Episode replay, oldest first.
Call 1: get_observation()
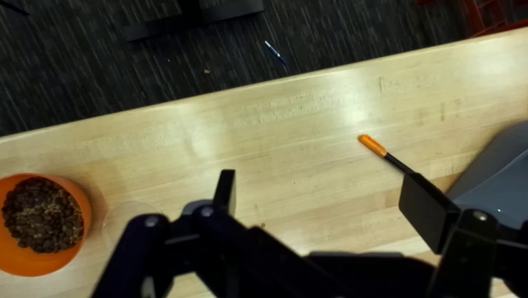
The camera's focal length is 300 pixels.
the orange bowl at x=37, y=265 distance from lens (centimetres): 37
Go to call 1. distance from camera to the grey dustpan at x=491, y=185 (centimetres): 44
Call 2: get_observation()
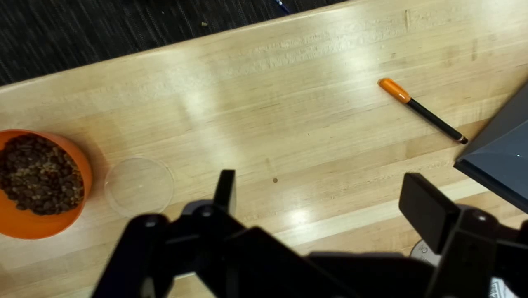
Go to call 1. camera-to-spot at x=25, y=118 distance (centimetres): 128
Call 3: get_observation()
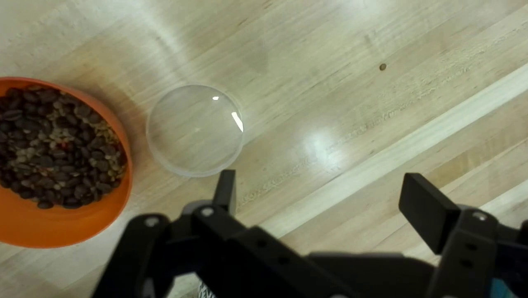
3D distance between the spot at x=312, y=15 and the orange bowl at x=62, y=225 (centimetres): 25
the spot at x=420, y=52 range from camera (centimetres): 26
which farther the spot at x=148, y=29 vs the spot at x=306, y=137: spot at x=306, y=137
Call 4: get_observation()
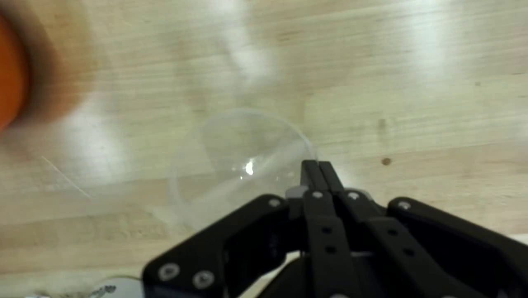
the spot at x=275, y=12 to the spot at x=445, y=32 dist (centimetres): 10
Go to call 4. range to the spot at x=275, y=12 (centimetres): 18
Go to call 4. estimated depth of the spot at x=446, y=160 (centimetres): 21
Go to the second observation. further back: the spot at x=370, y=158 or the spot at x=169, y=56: spot at x=370, y=158
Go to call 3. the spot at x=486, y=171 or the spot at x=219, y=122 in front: spot at x=219, y=122
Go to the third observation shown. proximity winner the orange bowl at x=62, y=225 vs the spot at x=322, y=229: orange bowl at x=62, y=225
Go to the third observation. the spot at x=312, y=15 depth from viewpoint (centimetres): 23
